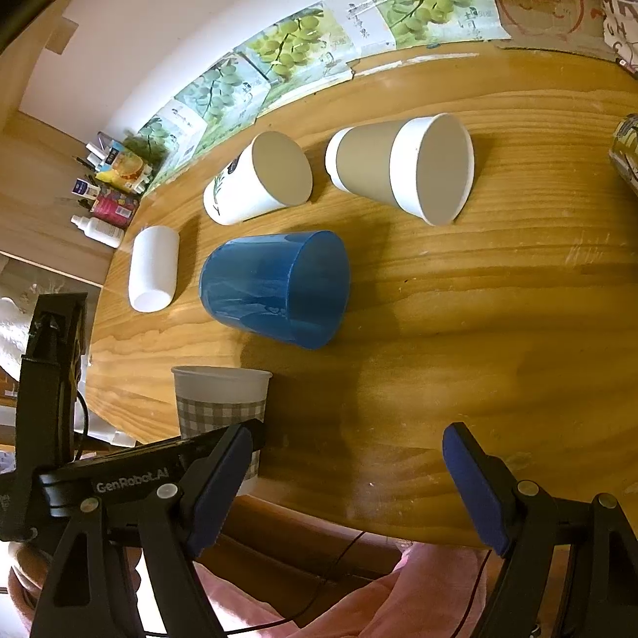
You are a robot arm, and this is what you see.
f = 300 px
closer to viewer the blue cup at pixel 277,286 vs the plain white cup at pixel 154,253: The blue cup
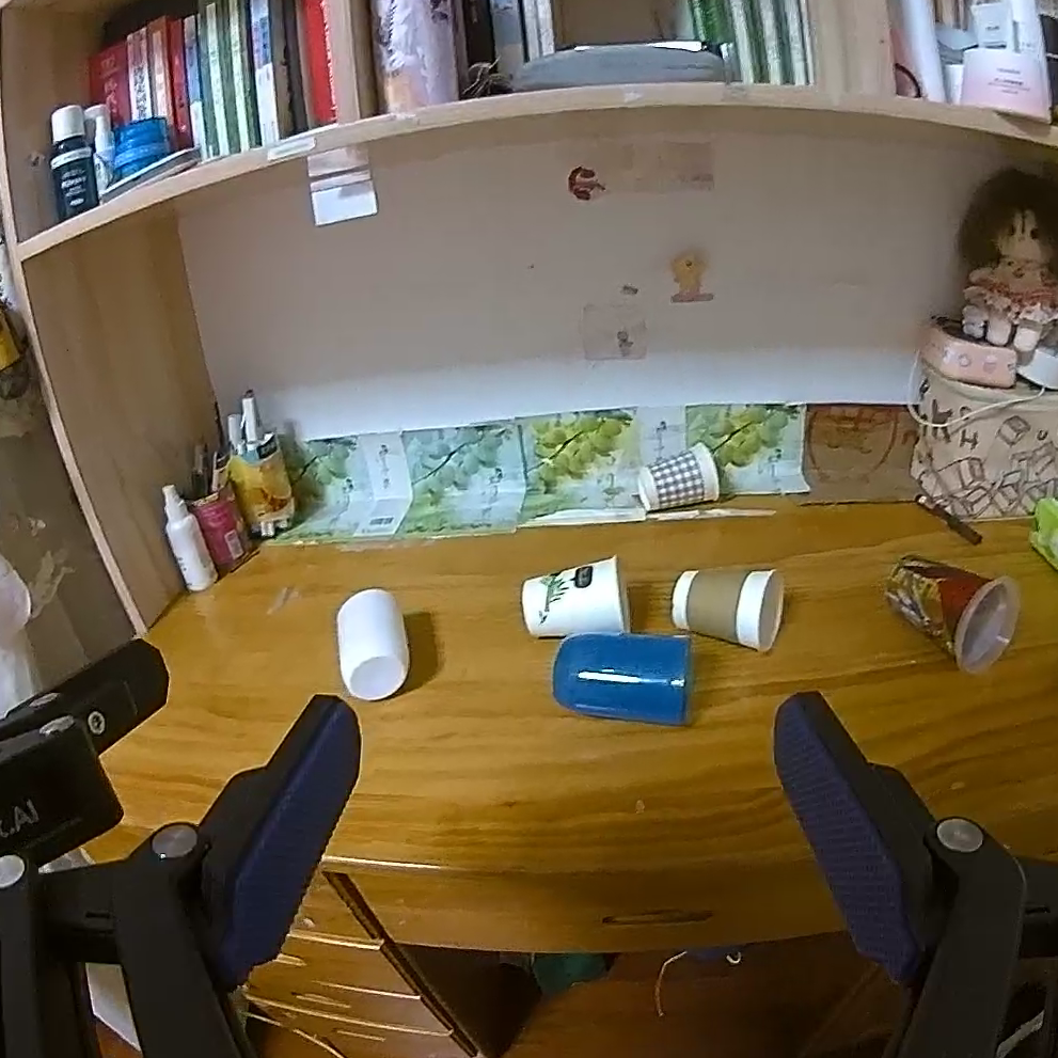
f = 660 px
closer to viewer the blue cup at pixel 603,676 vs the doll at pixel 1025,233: The blue cup
